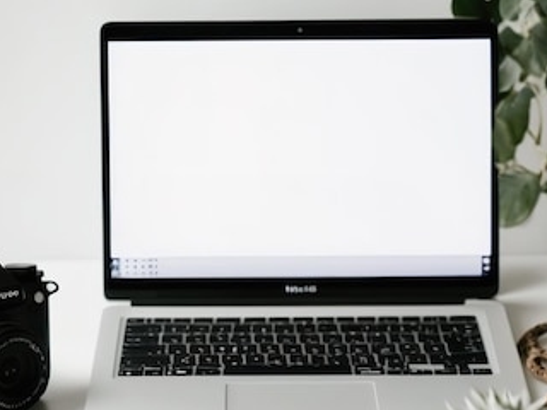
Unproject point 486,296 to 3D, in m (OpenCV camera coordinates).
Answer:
(0.24, 0.10, 1.54)

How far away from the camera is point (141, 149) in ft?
5.07

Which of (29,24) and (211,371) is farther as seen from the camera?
(29,24)

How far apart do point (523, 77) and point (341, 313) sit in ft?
1.13

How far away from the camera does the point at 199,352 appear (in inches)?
55.0

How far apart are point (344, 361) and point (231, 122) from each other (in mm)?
323

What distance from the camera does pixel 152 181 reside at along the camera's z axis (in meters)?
1.55

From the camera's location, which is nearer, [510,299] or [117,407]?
[117,407]

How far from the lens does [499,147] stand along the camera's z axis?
160 cm

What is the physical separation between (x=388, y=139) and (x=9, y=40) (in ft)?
1.64

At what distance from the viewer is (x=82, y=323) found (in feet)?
5.07

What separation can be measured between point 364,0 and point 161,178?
35cm

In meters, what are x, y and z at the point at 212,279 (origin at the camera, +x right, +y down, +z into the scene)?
(-0.07, 0.08, 1.55)

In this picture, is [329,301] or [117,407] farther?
[329,301]

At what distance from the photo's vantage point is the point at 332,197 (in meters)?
1.55

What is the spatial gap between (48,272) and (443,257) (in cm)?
50

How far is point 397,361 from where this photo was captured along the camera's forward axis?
137 cm

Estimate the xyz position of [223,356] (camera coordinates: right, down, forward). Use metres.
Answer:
(-0.05, 0.15, 1.39)

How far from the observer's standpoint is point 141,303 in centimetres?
155

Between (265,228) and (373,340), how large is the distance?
0.67ft

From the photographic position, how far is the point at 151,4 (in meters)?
1.70
